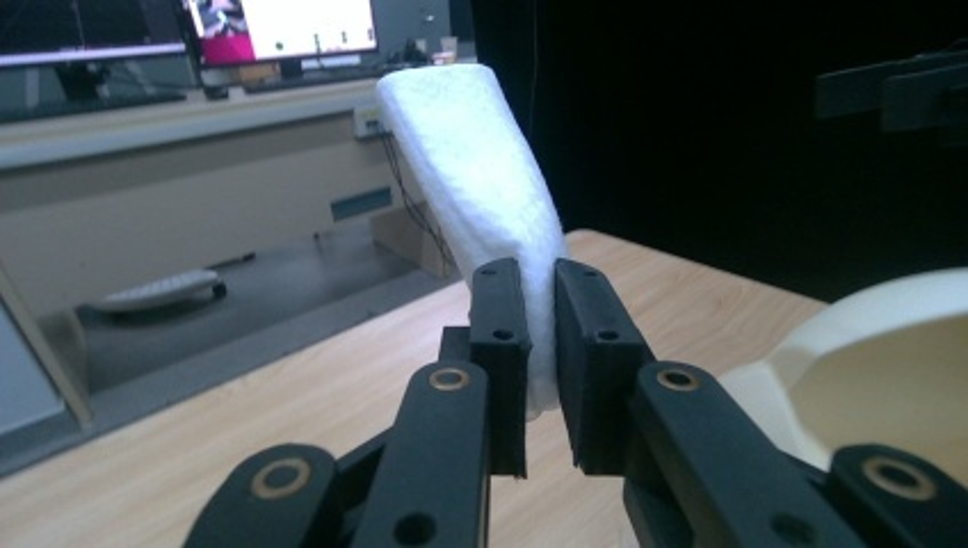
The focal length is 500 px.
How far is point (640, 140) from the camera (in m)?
1.141
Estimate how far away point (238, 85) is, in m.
1.506
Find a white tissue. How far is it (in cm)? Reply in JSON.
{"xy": [448, 117], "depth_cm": 12.3}
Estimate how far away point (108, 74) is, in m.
1.475
